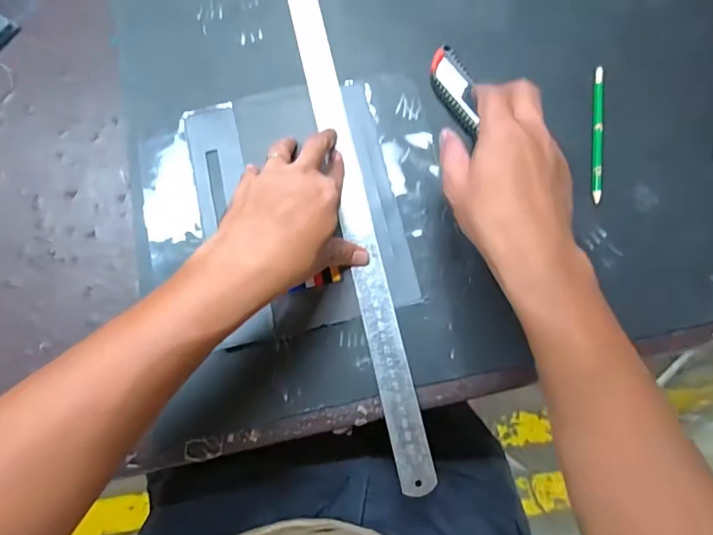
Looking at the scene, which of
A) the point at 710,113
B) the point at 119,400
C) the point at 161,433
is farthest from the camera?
the point at 710,113

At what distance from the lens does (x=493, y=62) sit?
1.464 ft

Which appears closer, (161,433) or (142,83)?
(161,433)

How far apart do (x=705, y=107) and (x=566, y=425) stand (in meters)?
0.348

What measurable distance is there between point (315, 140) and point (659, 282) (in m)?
0.318

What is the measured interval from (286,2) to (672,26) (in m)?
0.388

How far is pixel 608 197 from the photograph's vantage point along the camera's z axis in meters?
0.425

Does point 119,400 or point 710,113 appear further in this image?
point 710,113

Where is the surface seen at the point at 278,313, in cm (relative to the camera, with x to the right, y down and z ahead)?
(-6.6, 3.8, 40.4)

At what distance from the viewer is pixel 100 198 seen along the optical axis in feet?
1.393

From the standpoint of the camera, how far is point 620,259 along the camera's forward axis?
41.4 cm

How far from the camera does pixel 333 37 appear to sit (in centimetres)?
45.1

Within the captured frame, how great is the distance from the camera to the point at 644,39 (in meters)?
0.446

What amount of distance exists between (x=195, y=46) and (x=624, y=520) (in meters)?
0.512

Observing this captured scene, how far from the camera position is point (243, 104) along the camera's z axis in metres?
0.440

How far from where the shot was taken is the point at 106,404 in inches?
10.65

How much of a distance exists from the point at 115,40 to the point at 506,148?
39.3 centimetres

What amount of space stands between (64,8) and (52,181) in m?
0.181

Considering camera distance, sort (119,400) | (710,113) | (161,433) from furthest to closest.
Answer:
1. (710,113)
2. (161,433)
3. (119,400)

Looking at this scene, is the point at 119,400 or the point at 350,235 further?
the point at 350,235

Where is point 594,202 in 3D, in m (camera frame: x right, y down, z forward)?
(0.216, -0.060, 0.424)

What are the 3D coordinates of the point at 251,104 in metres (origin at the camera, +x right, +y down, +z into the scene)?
(-0.101, -0.157, 0.440)

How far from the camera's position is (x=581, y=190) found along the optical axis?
1.396ft
